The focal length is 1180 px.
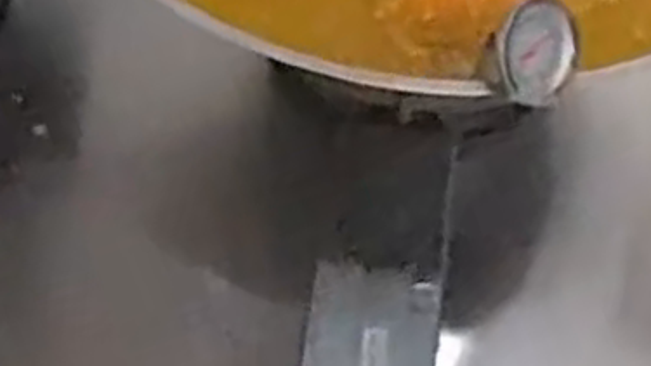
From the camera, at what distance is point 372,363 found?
0.730m

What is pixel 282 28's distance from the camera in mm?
633

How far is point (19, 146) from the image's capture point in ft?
2.965

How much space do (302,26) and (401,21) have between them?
5.3 centimetres

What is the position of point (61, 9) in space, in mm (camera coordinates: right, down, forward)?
(-202, -133, 930)

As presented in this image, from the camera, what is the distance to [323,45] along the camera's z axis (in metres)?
0.628

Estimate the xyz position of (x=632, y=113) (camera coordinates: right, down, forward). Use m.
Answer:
(0.286, -0.065, 1.082)

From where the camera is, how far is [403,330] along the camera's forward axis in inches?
29.11

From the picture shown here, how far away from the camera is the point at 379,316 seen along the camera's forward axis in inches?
29.40

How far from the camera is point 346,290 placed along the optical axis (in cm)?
75.3

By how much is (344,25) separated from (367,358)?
21.7 cm

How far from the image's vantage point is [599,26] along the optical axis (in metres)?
0.642

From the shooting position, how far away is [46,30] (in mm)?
925

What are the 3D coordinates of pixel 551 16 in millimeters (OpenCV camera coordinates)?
(109, -80, 564)
